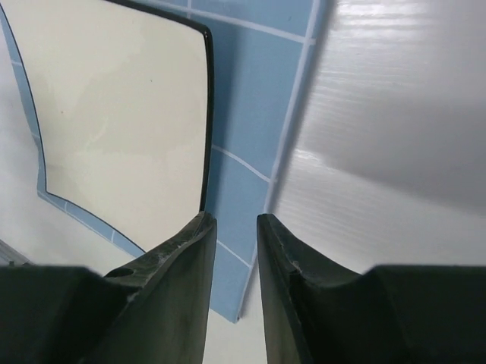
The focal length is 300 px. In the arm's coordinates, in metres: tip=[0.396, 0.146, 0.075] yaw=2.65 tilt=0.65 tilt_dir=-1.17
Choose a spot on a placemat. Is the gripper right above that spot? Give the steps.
Placemat: pixel (251, 98)
Spot straight below the gripper: (281, 174)
Error right in the image ≈ -0.022 m
Error up in the image ≈ 0.046 m
Image right, in the arm's axes = (cos(yaw), sin(yaw)) = (cos(2.65), sin(2.65)) = (-0.882, 0.472)
Image up, in the arm's axes = (-sin(yaw), cos(yaw)) = (-0.472, -0.882)
Move = error right × image right + error up × image up = -0.022 × (-0.882, 0.472) + 0.046 × (-0.472, -0.882) = (-0.002, -0.051) m
Goal = tip + move = (0.396, 0.146) + (-0.002, -0.051) = (0.394, 0.095) m
Distance to move = √((-0.002)² + (-0.051)²) = 0.051 m
Lined up (within 0.02 m)? 0.051 ≥ 0.02, so no
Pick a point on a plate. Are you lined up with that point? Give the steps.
Plate: pixel (122, 114)
Spot straight below the gripper: (281, 174)
Error right in the image ≈ -0.134 m
Error up in the image ≈ 0.024 m
Image right, in the arm's axes = (cos(yaw), sin(yaw)) = (cos(2.65), sin(2.65)) = (-0.882, 0.472)
Image up, in the arm's axes = (-sin(yaw), cos(yaw)) = (-0.472, -0.882)
Move = error right × image right + error up × image up = -0.134 × (-0.882, 0.472) + 0.024 × (-0.472, -0.882) = (0.107, -0.084) m
Goal = tip + move = (0.396, 0.146) + (0.107, -0.084) = (0.503, 0.062) m
Distance to move = √(0.107² + (-0.084)²) = 0.136 m
Lined up (within 0.02 m)? 0.136 ≥ 0.02, so no
